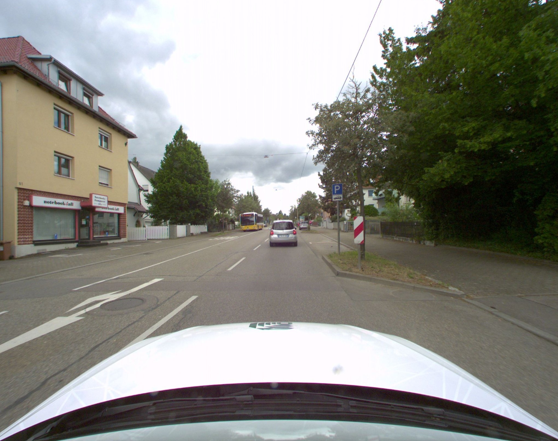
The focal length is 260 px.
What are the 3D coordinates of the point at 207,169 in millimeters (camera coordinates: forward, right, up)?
(32620, -9067, 6274)

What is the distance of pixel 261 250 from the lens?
1357cm

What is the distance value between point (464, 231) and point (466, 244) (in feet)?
5.88

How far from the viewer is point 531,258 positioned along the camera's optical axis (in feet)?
26.6

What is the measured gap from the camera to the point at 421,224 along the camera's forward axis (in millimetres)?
13462

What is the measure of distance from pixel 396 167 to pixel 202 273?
865 cm

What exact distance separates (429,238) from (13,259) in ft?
65.5

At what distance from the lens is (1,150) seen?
12.6m

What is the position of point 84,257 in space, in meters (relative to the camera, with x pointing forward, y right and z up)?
(12.29, -9.40, -1.74)

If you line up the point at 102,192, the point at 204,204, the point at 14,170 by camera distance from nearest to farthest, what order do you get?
the point at 14,170 → the point at 102,192 → the point at 204,204

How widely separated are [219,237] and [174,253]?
14.0 m

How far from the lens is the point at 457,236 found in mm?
12118

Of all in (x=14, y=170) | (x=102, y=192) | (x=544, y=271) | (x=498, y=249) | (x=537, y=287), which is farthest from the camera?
(x=102, y=192)

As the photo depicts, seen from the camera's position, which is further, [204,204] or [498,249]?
[204,204]

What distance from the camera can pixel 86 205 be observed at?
16.5 metres

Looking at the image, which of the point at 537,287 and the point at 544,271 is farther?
the point at 544,271

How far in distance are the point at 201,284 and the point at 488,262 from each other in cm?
809

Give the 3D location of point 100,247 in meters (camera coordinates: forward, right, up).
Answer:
(16.60, -11.61, -1.72)

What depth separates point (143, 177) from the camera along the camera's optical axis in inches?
1632

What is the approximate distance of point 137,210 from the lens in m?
33.9

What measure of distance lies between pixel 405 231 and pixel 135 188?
32216 mm

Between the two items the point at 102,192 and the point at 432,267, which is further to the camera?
the point at 102,192

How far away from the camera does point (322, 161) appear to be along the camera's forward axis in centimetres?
971
